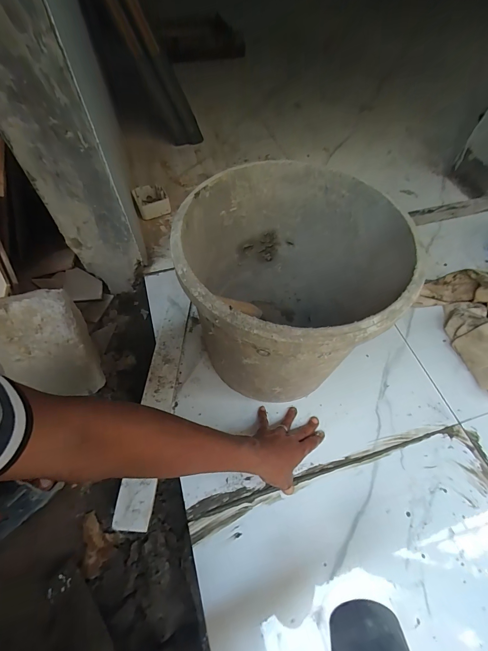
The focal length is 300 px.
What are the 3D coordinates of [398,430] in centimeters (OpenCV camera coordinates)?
(27.6, 18.8, 53.0)

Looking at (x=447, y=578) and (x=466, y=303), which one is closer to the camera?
(x=447, y=578)

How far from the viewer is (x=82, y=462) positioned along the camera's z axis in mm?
260

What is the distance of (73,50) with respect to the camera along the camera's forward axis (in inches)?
26.16

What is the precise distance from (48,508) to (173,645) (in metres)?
0.29

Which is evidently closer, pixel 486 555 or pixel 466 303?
pixel 486 555

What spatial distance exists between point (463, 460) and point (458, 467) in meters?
0.01

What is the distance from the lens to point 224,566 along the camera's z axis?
1.388 ft

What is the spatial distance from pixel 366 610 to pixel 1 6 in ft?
2.26

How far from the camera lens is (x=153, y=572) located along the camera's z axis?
16.67 inches

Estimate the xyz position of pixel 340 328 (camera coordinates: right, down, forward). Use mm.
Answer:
(95, 3, 292)

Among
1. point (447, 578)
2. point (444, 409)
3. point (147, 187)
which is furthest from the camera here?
point (147, 187)

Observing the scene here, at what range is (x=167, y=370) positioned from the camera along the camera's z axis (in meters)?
0.57

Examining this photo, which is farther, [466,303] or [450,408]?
[466,303]

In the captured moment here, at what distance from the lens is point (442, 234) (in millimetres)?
802

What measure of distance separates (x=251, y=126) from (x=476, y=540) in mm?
1354

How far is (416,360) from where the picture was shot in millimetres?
600

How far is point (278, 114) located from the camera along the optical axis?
46.43 inches

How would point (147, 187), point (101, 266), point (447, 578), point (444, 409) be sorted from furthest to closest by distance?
1. point (147, 187)
2. point (101, 266)
3. point (444, 409)
4. point (447, 578)

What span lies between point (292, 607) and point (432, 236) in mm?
854

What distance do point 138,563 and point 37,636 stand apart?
0.16 metres

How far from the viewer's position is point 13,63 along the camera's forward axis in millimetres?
345

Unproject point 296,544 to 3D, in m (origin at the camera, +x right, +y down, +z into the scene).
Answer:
(0.078, 0.324, 0.438)
